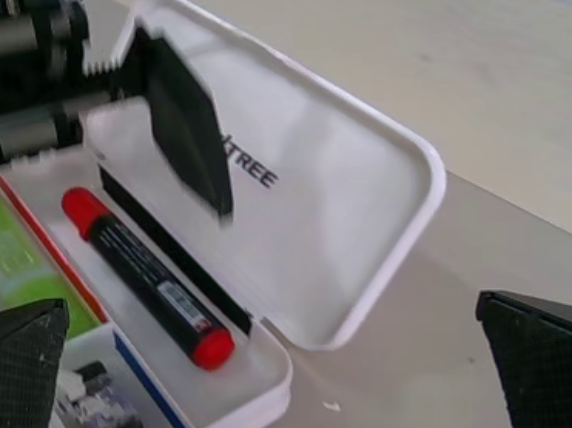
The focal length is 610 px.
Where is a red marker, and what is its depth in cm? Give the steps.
Pixel: (176, 308)
Opposite edges: (133, 290), (161, 261)
Span in pixels = sqrt((161 - 133)**2 + (290 - 261)**2) = 40 px
Physical span ~ 1.7 cm
Distance = focal length * physical span / span in pixels = 610 * 1.7 / 40 = 25.9 cm
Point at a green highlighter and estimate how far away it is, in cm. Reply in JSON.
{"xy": [14, 271], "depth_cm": 26.3}
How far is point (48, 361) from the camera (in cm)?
9.1
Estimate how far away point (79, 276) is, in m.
0.257
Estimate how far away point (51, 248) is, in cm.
27.3
